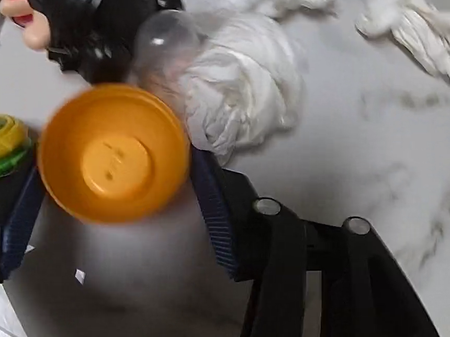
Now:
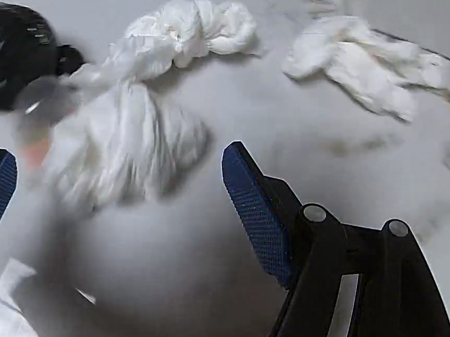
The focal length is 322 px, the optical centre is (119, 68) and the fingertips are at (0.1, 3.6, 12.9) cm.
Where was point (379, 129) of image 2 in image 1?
[436, 89]
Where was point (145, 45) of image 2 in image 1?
out of view
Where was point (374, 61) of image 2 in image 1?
[429, 28]
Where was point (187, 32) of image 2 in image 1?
out of view
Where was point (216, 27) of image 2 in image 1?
out of view
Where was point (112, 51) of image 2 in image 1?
out of view
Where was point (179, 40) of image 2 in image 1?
out of view
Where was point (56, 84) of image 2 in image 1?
[181, 19]
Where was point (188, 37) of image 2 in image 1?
out of view
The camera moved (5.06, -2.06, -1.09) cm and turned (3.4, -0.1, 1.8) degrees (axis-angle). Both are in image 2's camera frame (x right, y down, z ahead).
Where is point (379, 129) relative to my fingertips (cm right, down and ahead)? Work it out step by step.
Match in image 1: (436, 89)
Lens distortion: too large to triangulate
Estimated depth ~ 13.6 cm
Right of the camera ~ 14.9 cm
Down from the camera ~ 3.5 cm
From the fingertips = (right, down, depth) - fingertips = (14.9, 3.5, 13.6) - (0.1, 3.6, 12.9) = (14.8, -0.1, 0.7) cm
Between the fingers? no
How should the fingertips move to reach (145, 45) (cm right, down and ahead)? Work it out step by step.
Match in image 1: out of view, so can't triangulate
Estimated depth ~ 15.1 cm
Right of the camera = (x - centre x) * depth / focal length = (145 - 119) * 15.1 / 322 = 1.2 cm
Down from the camera = (y - centre y) * depth / focal length = (45 - 68) * 15.1 / 322 = -1.1 cm
From the fingertips = (right, down, depth) - fingertips = (1.2, -1.1, 15.1) - (0.1, 3.6, 12.9) = (1.1, -4.7, 2.2) cm
Between the fingers? no
